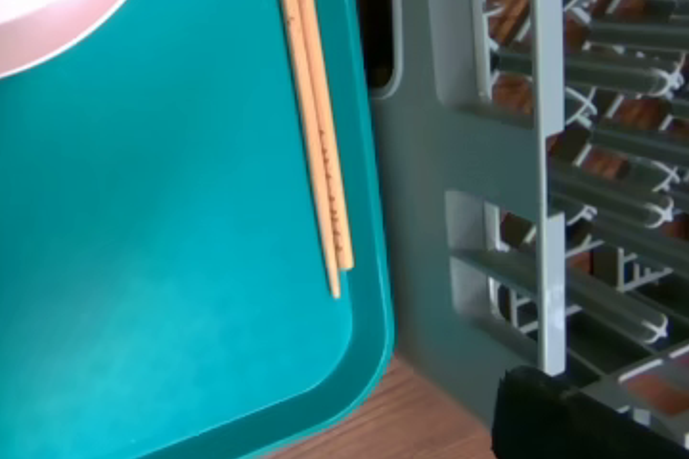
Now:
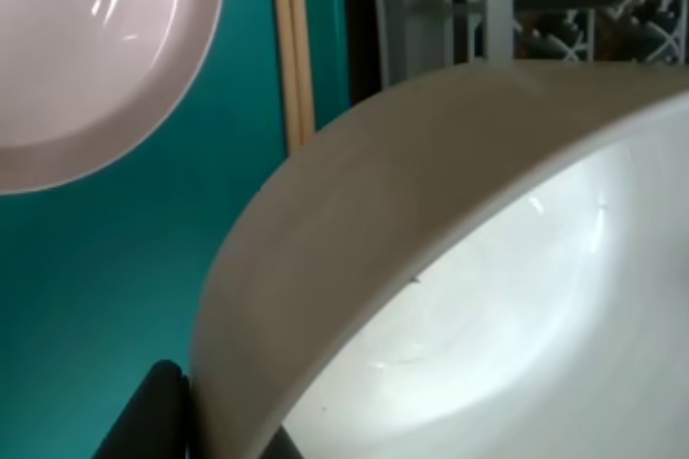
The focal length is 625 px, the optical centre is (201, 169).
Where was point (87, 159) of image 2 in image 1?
[59, 34]
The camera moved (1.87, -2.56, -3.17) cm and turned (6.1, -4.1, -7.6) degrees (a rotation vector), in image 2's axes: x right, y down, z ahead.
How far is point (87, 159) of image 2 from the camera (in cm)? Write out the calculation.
Match in image 1: (59, 34)
Lens distortion: small
Without the rotation = (59, 34) rotated by (-6.1, 4.1, 7.6) degrees = (121, 89)
Parallax in y = 89 − 159 = -70 px
Pixels from centre = 89 − 169 = -80 px
Depth = (focal length × move down − pixels from centre × move ahead) / parallax = (625 × (-2.56) − (-80) × (-3.17)) / (-70) = (-1600 − 253.6) / (-70) = -1853.6 / (-70) = 26.5 cm
